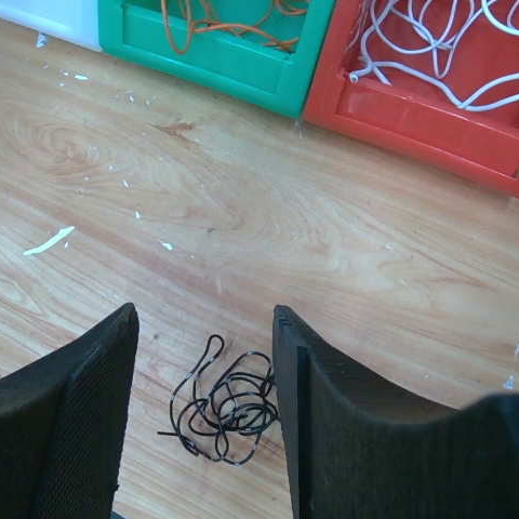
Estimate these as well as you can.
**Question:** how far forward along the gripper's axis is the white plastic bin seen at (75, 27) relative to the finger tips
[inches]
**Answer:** 7.2 inches

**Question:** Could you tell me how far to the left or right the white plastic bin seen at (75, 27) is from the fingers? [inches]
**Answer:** left 3.1 inches

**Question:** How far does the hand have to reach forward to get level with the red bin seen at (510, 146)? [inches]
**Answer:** 3.6 inches

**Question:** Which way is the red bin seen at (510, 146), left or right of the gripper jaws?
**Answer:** right

